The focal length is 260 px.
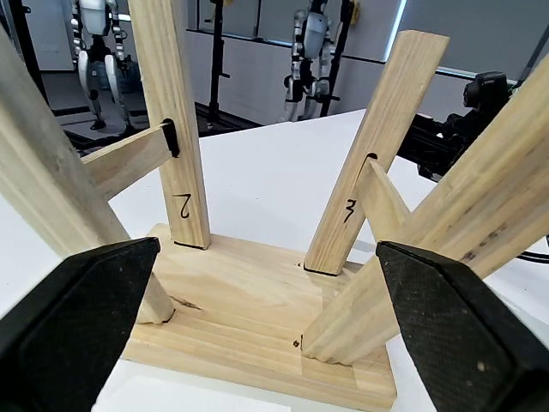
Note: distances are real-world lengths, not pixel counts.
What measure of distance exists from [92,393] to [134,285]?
0.030 m

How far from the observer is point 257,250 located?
11.59 inches

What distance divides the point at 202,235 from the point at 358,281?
7.01 inches

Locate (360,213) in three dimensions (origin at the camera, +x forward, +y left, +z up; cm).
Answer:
(24.3, -8.1, 1.1)

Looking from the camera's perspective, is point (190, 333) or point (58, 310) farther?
point (190, 333)

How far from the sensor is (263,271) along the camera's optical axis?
268 mm

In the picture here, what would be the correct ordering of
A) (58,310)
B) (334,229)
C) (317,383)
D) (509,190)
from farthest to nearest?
(334,229) > (317,383) > (509,190) > (58,310)

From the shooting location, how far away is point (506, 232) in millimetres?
99

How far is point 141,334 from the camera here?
191 mm

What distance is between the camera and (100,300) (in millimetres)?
68

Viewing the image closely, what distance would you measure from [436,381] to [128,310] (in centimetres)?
8.8

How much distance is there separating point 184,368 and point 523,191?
0.216 meters

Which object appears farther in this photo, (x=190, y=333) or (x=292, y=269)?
(x=292, y=269)

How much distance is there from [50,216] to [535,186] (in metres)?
0.198

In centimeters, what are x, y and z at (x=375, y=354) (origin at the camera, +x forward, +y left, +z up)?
(20.5, -7.9, -10.2)

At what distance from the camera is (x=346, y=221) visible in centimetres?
24.9

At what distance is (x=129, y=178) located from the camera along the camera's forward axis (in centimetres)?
16.8

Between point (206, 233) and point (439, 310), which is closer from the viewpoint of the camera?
point (439, 310)

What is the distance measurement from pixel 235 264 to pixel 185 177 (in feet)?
0.326

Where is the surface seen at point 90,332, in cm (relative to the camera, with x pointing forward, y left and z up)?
(6.5, 4.5, -2.7)

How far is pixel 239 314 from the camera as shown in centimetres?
21.9

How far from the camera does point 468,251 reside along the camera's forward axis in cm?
10.6

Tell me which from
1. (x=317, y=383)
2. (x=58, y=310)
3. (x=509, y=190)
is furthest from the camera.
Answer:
(x=317, y=383)
